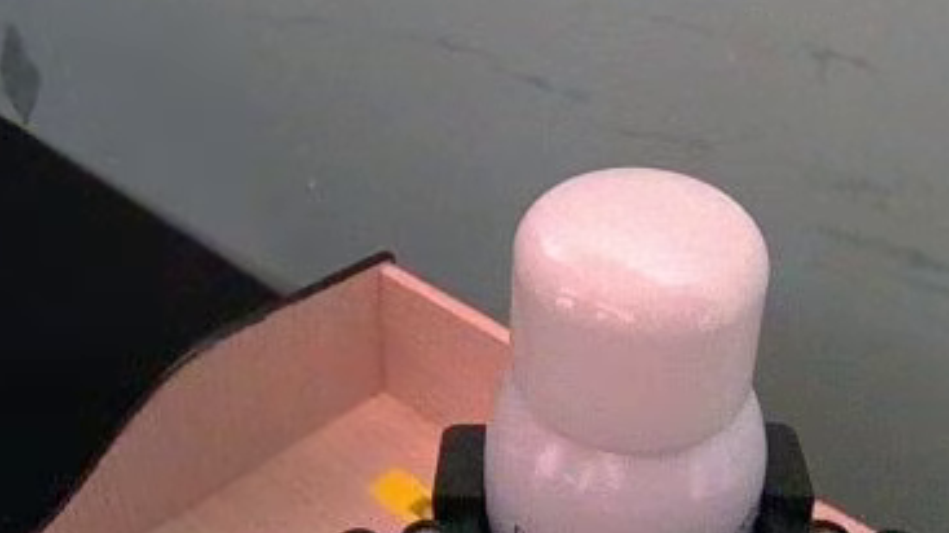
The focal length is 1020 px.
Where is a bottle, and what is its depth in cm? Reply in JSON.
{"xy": [624, 438], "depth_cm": 12.7}
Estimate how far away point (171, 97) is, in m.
0.600
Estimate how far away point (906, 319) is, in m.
0.335
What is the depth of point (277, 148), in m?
0.545
